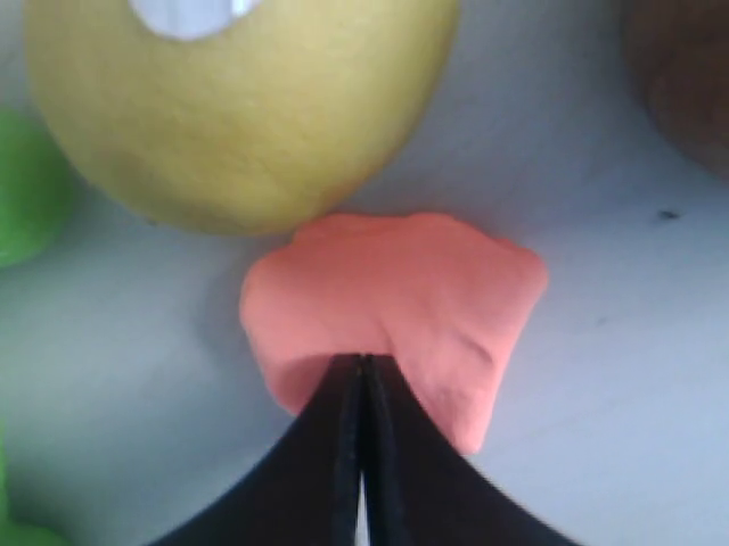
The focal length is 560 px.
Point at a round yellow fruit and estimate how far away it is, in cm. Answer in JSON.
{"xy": [239, 102], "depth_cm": 6.7}
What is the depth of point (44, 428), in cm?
14.4
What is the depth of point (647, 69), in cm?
9.4
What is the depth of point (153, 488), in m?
0.151
